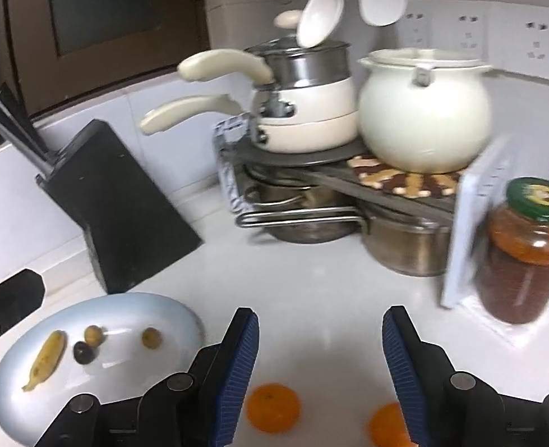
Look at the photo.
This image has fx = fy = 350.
Relative to the camera, the point at <130, 109> is deeper than the point at <515, 286> by 209mm.
From the viewpoint of this photo, the point at <376, 443> is 226mm away.
The picture puts the point at <401, 345> at a depth of 92mm.
From where the picture was taken, the point at <387, 190> is about 337mm away.
